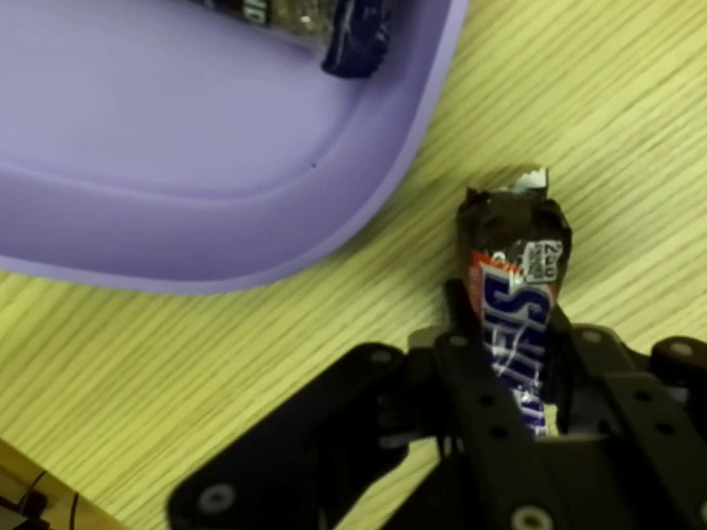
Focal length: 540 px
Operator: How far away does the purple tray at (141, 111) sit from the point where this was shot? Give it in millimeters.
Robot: The depth is 151 mm.
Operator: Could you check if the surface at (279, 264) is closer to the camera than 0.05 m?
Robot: No.
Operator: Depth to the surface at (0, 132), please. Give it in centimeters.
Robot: Depth: 16 cm.
